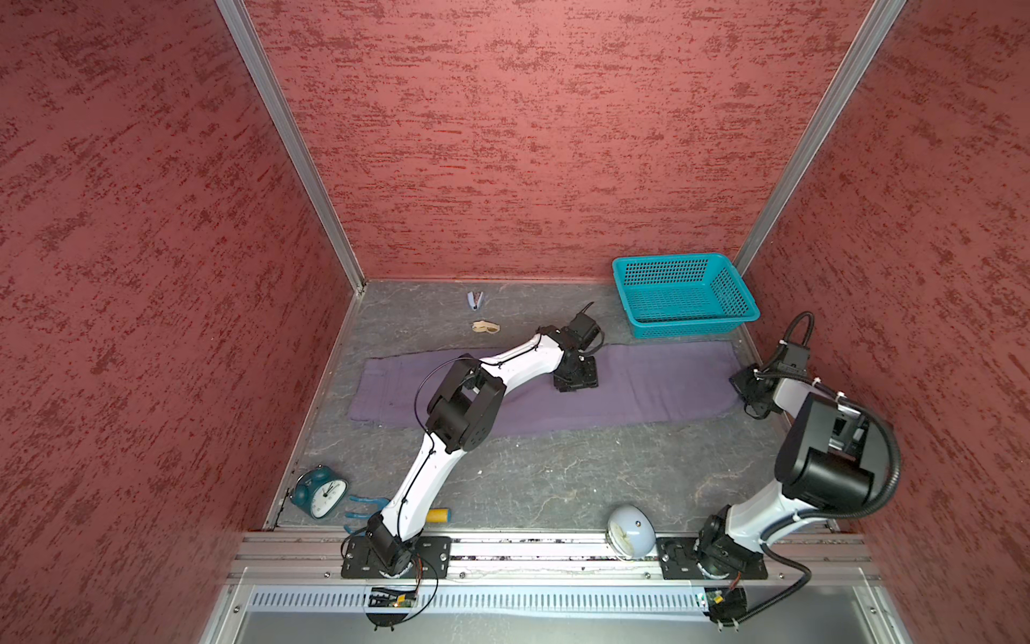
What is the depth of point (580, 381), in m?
0.891
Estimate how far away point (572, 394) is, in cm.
96.5
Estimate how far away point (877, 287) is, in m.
0.750
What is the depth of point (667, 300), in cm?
119.4
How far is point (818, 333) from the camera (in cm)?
90.4
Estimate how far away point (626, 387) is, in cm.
100.0
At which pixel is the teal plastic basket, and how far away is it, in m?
(683, 293), 1.214 m
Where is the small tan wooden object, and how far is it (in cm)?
(481, 326), 110.4 cm
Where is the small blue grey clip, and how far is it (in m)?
(473, 298), 1.171 m
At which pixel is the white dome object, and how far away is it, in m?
(629, 528), 0.716 m
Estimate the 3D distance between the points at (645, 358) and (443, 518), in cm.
64.4
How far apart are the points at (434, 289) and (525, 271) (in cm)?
29.4
